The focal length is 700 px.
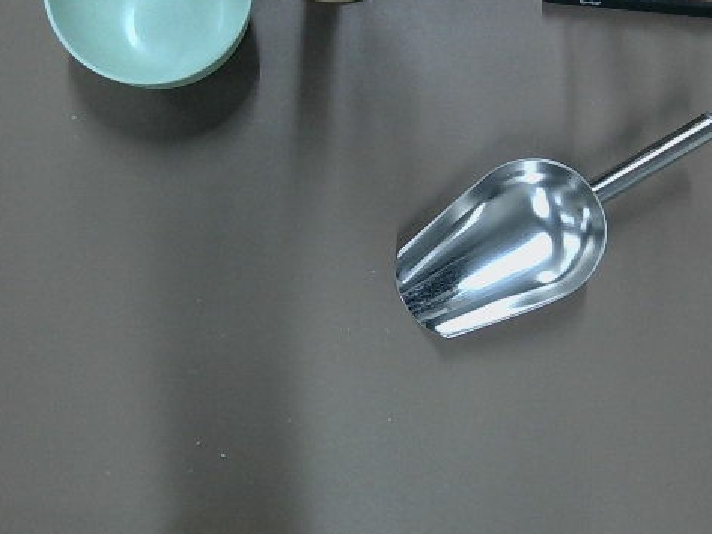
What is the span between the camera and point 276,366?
492 mm

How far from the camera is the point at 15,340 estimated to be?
0.50 m

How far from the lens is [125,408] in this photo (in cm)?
49.3

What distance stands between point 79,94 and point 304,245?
0.637 ft

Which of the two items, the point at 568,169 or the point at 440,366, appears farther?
the point at 440,366

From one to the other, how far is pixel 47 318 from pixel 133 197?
0.335ft

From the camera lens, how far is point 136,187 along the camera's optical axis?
50.4 centimetres

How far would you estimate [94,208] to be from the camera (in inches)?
19.82

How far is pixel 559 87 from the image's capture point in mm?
501

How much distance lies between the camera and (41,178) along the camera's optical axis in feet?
1.66

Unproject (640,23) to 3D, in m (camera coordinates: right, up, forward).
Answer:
(0.210, 0.181, 0.503)

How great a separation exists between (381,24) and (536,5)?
115 mm

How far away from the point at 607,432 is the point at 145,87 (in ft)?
1.35

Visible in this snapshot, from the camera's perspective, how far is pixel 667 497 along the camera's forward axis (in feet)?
1.57

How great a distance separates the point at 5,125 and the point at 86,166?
0.212 feet

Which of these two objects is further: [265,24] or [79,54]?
[265,24]

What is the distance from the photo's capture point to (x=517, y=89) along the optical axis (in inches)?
19.75

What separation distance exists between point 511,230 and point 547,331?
7.9 cm

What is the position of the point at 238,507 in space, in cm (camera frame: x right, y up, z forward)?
(-8.1, -16.6, 48.6)

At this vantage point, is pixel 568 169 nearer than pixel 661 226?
Yes

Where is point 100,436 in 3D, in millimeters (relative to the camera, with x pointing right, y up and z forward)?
(-176, -117, 492)
